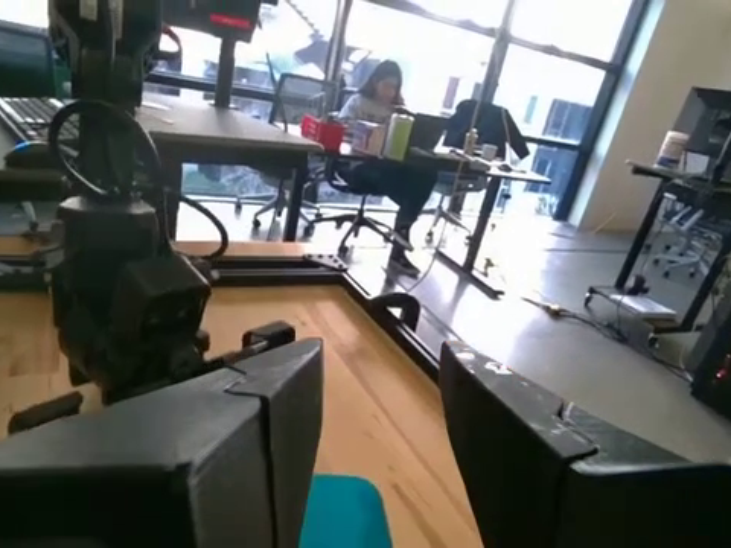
Input: What's the camera depth reading for pixel x=565, y=442 in metres? Answer in a sentence.
Output: I'd say 0.06 m.
Input: distance camera pixel x=93, y=382
In metres, please. Answer in a sentence.
Output: That's 0.31 m.
Input: Figure out whether pixel x=203, y=372 or pixel x=704, y=159 is nearer the camera. Answer in a sentence.
Output: Pixel x=203, y=372 is the nearer one.
Input: What depth does the camera see pixel x=648, y=93 at in metres? Tell me briefly.
Output: Approximately 4.66 m.
Input: Find the distance between pixel x=322, y=221 and the camera. In metres, please. Tell me briefly.
Output: Around 3.48 m.
Input: How far into the scene is pixel x=282, y=50, counting from the camera in metres? Answer in a sentence.
Output: I'd say 3.37 m.
